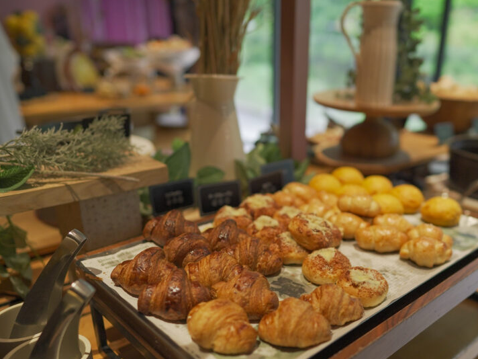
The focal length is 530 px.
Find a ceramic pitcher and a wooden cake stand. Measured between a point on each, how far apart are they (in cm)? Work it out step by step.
Ceramic pitcher: pixel (375, 51), depth ~ 114.5 cm
Wooden cake stand: pixel (373, 124), depth ~ 125.9 cm
Offset across the image ~ 13.5 cm
Depth offset = 125.9 - 114.5 = 11.4 cm
Total distance = sqrt(offset across the image**2 + depth offset**2) = sqrt(13.5**2 + 11.4**2) = 17.7 cm
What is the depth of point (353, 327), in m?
0.69
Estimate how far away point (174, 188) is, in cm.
93.8
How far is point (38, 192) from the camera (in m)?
0.76
